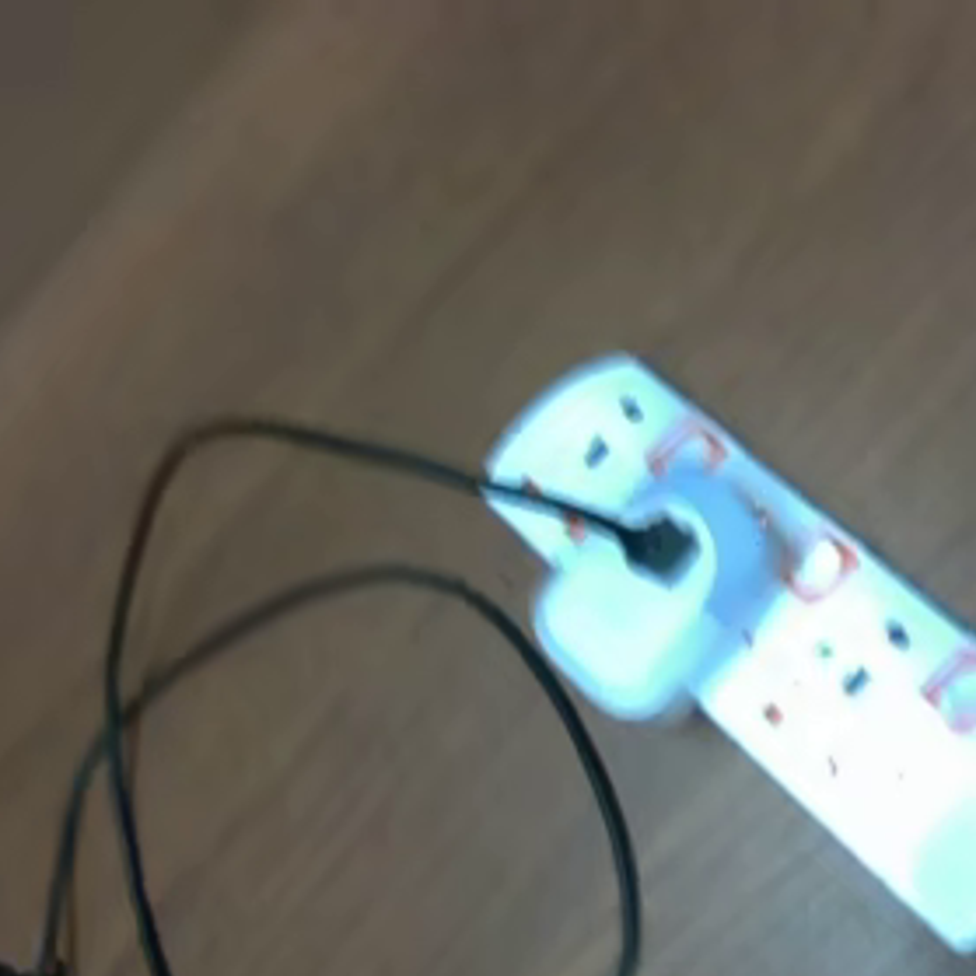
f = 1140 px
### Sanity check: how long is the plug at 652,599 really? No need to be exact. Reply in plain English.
around 7 centimetres

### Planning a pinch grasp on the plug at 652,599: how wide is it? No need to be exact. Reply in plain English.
Looks like 5 centimetres.

